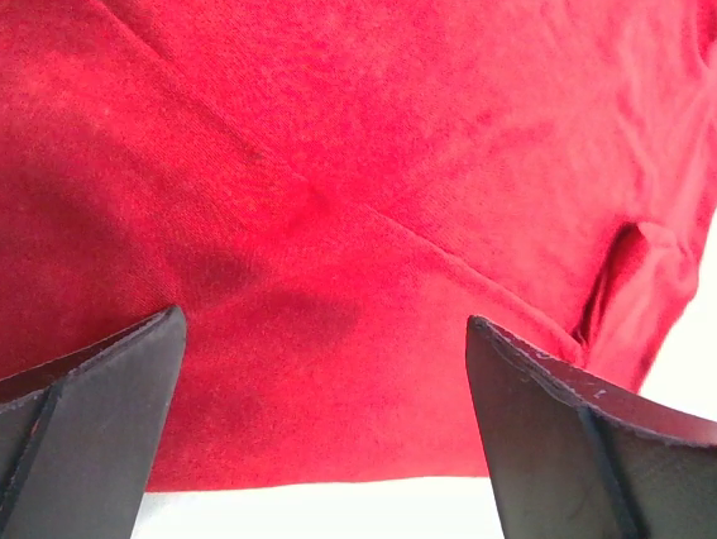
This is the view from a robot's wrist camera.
How much distance separates the camera from the point at (218,256)?
1: 625 mm 2: 1259 mm 3: 310 mm 4: 154 mm
-> 4
Order the point at (314,504) and the point at (608,482) by distance to the camera: which is closest?
1: the point at (608,482) 2: the point at (314,504)
-> 1
What is the depth separation between the point at (67,208) and the point at (330,334), the farther of the two?
1: 168 mm 2: 87 mm
-> 2
I'd like the distance from the camera to the point at (9,289).
1: 565 mm 2: 54 mm 3: 118 mm 4: 258 mm
-> 3
